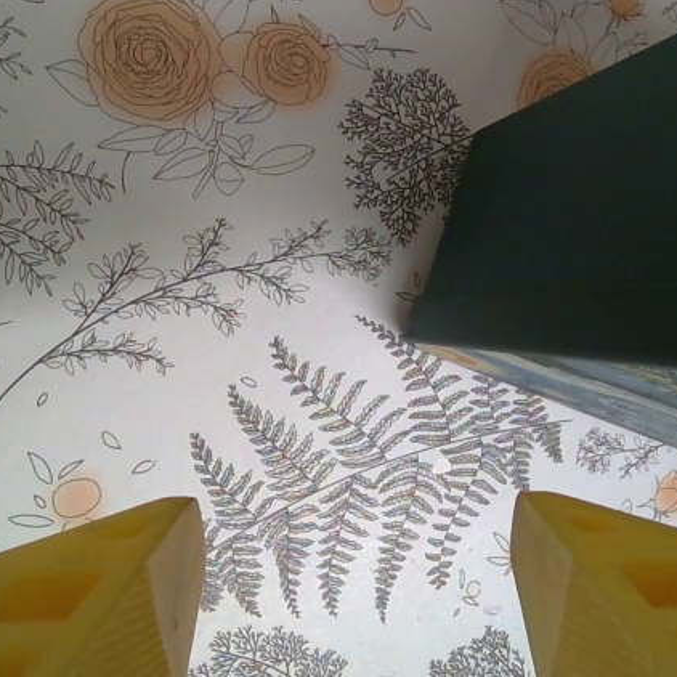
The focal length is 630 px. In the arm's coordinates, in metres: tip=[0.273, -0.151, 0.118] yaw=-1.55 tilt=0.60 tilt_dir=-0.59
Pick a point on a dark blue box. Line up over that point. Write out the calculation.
Dark blue box: pixel (647, 214)
Going straight down, the gripper lands at: (231, 417)
Error right in the image ≈ 0.063 m
Error up in the image ≈ 0.050 m
Image right, in the arm's axes = (cos(yaw), sin(yaw)) = (cos(-1.55), sin(-1.55)) = (0.021, -1.000)
Image up, in the arm's axes = (-sin(yaw), cos(yaw)) = (1.000, 0.021)
Move = error right · image right + error up · image up = 0.063 · (0.021, -1.000) + 0.050 · (1.000, 0.021) = (0.051, -0.062) m
Target = tip + move = (0.273, -0.151) + (0.051, -0.062) = (0.324, -0.213) m
Distance to move = √(0.051² + (-0.062)²) = 0.080 m
Lined up to begin with (within 0.02 m)? 0.080 ≥ 0.02, so no
